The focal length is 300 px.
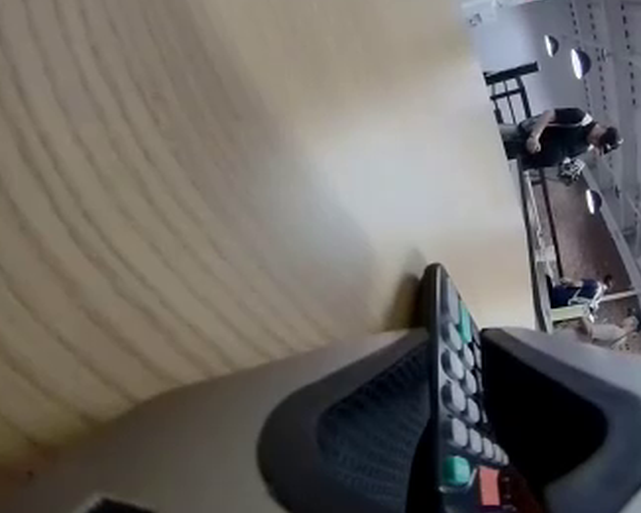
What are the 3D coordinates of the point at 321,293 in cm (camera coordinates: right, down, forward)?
(0.0, 1.2, 10.4)

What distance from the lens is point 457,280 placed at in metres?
0.212

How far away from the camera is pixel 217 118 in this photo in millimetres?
77

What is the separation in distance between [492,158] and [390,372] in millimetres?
528

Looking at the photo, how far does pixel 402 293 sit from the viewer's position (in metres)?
0.149

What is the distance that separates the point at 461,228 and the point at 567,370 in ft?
0.657

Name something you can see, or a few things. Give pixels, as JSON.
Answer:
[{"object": "calculator", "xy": [461, 445]}]

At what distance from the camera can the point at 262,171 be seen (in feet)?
0.290

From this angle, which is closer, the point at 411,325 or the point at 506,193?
the point at 411,325

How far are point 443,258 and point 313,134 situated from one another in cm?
13.4

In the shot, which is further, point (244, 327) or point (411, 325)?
point (411, 325)

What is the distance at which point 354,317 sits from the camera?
11.5 centimetres

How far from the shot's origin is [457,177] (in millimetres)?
251

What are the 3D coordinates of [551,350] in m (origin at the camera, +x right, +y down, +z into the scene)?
(0.062, 0.032, 0.068)

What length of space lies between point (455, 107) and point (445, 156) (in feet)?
0.361

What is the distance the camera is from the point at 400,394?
95mm

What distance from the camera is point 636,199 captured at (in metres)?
2.720

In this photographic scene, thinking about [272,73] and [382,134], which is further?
[382,134]
